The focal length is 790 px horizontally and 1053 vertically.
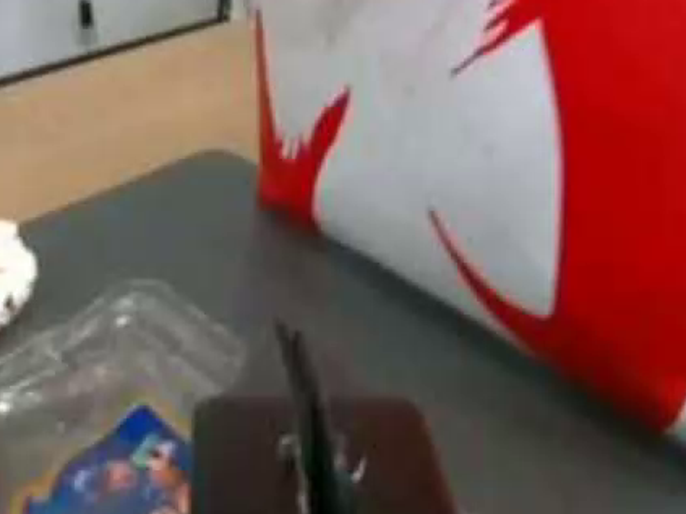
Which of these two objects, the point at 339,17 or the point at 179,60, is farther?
the point at 179,60

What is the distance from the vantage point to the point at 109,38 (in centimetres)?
350.0

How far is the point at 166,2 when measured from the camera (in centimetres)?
373.5

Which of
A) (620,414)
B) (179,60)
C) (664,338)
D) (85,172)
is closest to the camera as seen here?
(664,338)

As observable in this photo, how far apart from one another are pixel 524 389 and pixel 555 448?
29 mm

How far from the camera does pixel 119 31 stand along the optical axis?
11.583 feet

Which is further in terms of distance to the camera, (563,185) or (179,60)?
(179,60)

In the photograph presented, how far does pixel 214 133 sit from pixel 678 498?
359 millimetres

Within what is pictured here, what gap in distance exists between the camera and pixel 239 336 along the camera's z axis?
325mm

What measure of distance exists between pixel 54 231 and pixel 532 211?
26.4cm

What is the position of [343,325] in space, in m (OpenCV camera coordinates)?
(-0.001, 0.022, 0.334)

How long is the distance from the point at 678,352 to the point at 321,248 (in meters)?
0.18

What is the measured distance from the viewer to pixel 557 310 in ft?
0.88

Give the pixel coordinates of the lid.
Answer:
[44, 445]

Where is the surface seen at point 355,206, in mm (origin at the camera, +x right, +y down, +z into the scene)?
(4, -15, 338)

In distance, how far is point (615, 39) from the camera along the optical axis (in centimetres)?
22.5

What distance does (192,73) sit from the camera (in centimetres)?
65.5

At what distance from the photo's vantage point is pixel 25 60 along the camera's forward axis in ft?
10.64
